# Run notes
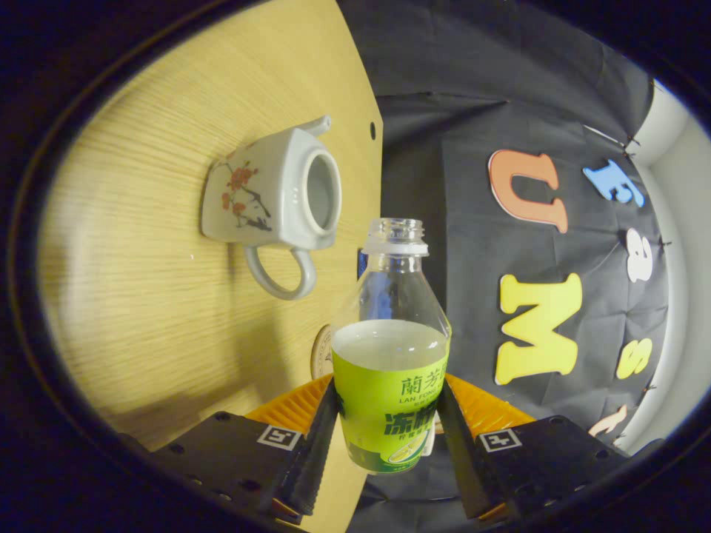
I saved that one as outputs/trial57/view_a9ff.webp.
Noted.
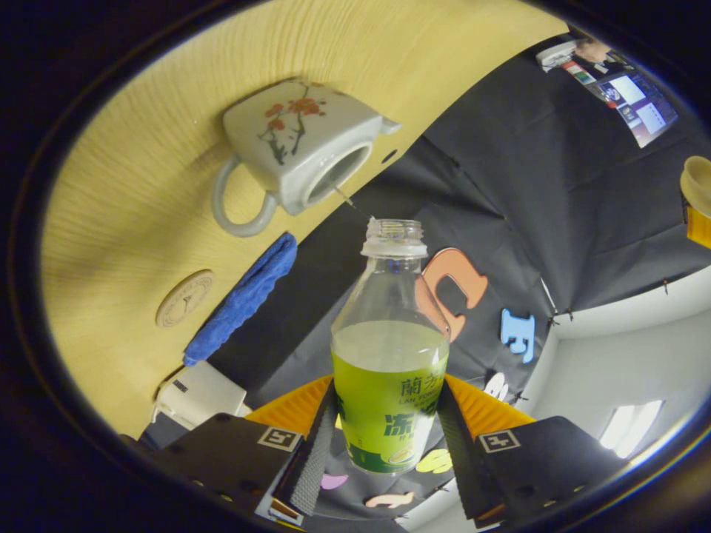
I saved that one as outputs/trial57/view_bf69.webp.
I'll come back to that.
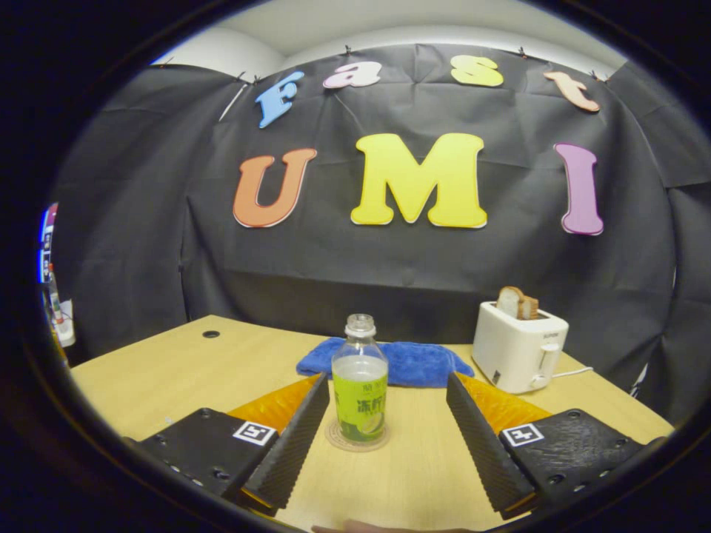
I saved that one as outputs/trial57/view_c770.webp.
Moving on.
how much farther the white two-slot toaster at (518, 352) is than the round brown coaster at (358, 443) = 8cm
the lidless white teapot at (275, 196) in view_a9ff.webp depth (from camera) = 9cm
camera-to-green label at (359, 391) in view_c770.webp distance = 22cm
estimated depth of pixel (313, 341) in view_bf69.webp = 63cm
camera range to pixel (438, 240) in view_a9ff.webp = 64cm
